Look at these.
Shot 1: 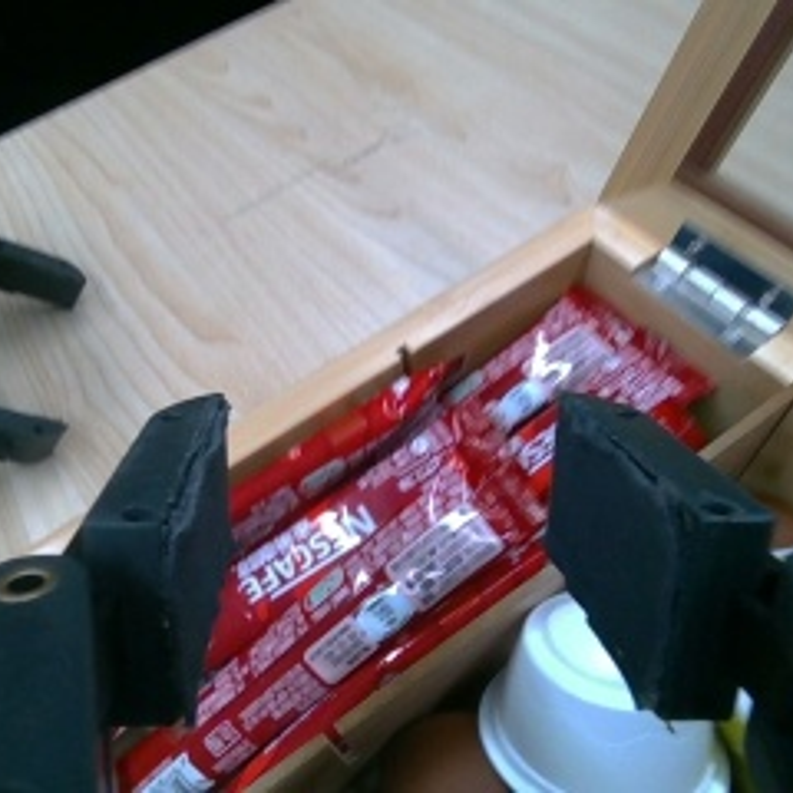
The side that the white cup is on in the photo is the right.
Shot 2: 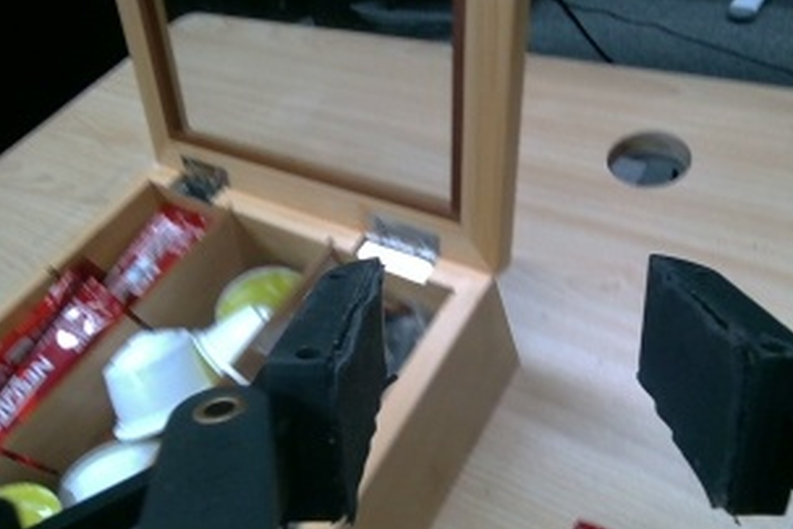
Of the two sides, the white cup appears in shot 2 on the left.
